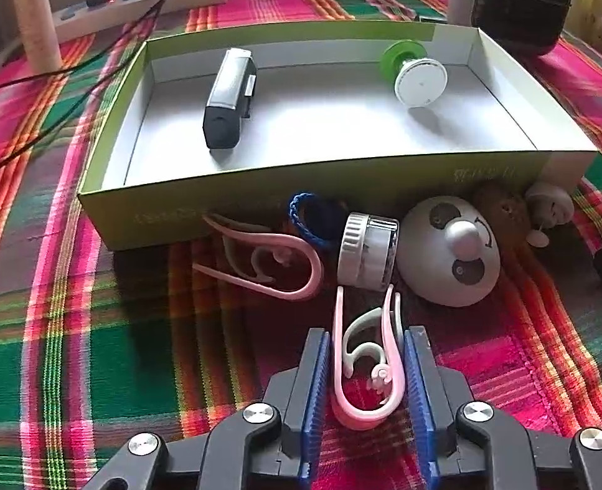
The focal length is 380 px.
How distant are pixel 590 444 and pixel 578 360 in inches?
3.41

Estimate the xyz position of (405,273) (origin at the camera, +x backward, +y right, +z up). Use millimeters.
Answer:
(-139, 39, -11)

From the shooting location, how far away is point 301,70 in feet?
0.80

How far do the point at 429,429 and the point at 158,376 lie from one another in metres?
0.10

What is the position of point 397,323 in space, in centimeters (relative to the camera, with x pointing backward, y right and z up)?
(-11.6, 3.0, -2.5)

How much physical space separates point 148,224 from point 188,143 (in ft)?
0.23

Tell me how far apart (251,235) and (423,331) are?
0.07 meters

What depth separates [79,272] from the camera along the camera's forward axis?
0.498ft

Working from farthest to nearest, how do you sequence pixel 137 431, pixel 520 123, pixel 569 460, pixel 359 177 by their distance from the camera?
1. pixel 520 123
2. pixel 359 177
3. pixel 137 431
4. pixel 569 460

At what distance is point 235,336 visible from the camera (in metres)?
0.14

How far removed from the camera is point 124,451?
6.6cm

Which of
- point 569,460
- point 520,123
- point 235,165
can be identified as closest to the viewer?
point 569,460

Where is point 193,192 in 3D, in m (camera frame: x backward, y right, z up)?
(-0.136, -0.040, 0.019)

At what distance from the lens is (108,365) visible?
5.04 inches

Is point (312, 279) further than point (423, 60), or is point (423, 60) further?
point (423, 60)

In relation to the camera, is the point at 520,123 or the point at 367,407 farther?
the point at 520,123

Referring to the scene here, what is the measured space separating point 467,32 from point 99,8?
37.9 cm

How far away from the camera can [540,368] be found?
12.0cm

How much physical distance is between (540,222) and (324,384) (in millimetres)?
126

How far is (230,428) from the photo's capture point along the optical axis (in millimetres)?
74

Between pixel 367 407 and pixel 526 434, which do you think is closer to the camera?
pixel 526 434

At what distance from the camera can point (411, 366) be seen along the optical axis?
0.09 metres

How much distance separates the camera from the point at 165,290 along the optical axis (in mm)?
146
